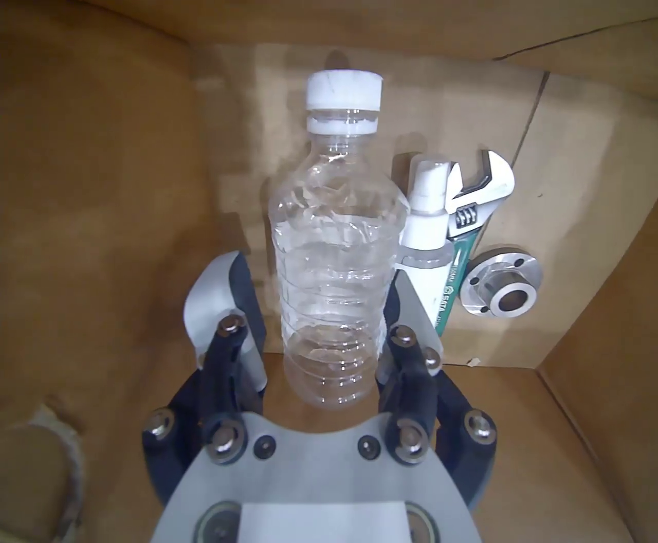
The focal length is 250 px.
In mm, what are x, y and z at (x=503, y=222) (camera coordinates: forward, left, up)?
(160, -122, 34)

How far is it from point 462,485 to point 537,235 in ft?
0.563

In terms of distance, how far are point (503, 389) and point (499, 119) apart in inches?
8.49

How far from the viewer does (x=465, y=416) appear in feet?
0.233

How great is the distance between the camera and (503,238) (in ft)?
0.542

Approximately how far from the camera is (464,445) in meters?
0.066

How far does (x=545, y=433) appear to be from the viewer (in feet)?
0.595

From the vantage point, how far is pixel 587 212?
152 millimetres

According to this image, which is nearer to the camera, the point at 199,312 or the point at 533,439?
the point at 199,312

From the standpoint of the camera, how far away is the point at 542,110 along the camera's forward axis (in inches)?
5.01

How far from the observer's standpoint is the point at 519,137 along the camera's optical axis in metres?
0.135

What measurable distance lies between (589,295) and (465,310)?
0.332 ft

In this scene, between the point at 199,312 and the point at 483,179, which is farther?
the point at 483,179

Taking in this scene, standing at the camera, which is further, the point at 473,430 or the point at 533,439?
the point at 533,439

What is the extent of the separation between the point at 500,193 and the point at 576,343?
0.533ft

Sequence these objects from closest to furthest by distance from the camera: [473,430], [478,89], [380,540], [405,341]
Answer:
1. [380,540]
2. [473,430]
3. [405,341]
4. [478,89]

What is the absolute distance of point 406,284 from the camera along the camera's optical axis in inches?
4.88

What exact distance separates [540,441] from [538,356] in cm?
7.5

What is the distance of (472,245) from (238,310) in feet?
0.498

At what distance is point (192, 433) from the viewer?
0.069 metres

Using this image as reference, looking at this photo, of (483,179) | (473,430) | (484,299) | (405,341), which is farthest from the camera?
(484,299)

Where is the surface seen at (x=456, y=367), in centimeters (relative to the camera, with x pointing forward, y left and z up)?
(22.9, -12.9, -8.9)

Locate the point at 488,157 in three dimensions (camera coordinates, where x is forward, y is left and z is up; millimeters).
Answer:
(137, -97, 67)
